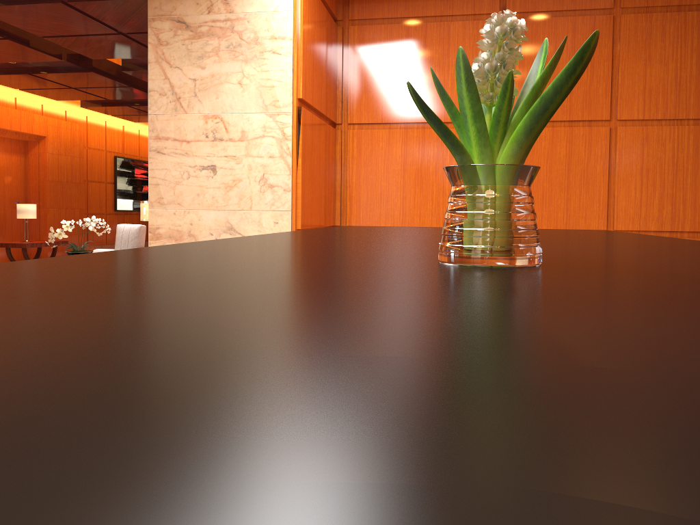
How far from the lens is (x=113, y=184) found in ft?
52.1

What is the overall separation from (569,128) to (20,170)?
481 inches

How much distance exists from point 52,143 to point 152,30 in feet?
35.5

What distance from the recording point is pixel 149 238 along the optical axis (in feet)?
12.7

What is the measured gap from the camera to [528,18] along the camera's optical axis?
4466mm

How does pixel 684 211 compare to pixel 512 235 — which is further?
pixel 684 211

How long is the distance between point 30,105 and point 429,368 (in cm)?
1451

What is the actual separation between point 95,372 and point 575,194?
462cm

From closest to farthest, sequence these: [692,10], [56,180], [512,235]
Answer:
[512,235], [692,10], [56,180]

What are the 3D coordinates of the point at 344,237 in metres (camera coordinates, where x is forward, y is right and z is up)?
(1.23, -0.01, 0.00)

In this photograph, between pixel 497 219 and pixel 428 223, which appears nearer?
pixel 497 219

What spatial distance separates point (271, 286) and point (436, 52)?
4473mm

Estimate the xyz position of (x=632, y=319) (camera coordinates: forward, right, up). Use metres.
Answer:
(0.30, 0.14, -0.04)

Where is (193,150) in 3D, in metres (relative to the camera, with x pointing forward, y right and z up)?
(3.78, -0.98, 0.55)

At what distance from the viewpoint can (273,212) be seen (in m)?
3.71

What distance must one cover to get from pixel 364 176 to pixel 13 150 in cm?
1090

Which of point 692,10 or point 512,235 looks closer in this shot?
point 512,235

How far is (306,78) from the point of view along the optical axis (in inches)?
149

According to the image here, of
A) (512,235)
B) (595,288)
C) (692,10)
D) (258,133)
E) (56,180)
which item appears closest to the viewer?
(595,288)

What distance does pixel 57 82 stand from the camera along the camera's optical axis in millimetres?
10031

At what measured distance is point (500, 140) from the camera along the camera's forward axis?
61 centimetres

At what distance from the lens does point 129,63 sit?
9.14 m

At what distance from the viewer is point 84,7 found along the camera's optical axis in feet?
20.6
